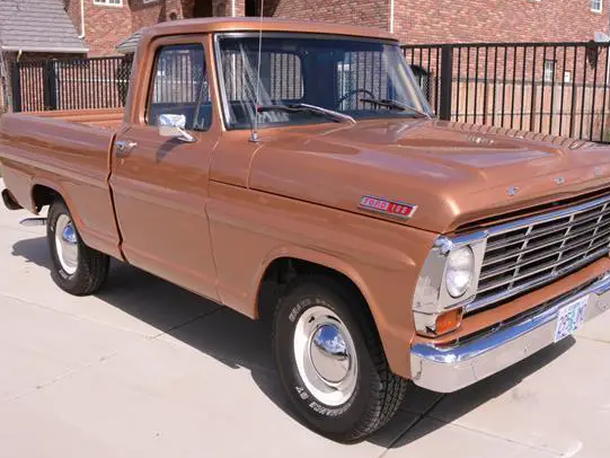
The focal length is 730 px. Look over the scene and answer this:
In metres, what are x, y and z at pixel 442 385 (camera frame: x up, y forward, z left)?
(-0.69, 3.21, -0.61)

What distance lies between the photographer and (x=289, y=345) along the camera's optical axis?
3931 millimetres

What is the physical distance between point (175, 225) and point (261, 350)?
1118 mm

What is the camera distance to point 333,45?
4.81 meters

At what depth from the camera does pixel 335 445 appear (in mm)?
3810

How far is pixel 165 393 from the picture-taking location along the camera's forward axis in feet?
14.5

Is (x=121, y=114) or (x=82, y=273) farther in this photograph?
(x=121, y=114)

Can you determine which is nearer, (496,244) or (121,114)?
(496,244)

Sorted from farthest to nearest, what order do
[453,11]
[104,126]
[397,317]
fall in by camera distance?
[453,11]
[104,126]
[397,317]

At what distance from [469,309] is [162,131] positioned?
2.06 meters

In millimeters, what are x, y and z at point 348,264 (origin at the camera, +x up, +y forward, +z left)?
(-167, 3423, -207)

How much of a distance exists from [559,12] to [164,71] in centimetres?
2179

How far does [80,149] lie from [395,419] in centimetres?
316

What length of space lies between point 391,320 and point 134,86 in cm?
278

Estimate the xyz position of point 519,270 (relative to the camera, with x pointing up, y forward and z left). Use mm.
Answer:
(-204, 3593, -1062)

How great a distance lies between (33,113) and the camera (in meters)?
6.87

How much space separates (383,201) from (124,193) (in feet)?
7.84

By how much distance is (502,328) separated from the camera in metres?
3.50

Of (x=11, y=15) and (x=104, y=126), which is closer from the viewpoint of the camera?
(x=104, y=126)

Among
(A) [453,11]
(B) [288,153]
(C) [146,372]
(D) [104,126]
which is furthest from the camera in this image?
(A) [453,11]

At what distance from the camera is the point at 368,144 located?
386 centimetres

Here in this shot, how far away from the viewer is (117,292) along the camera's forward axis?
6396 millimetres

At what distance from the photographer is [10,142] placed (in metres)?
6.71
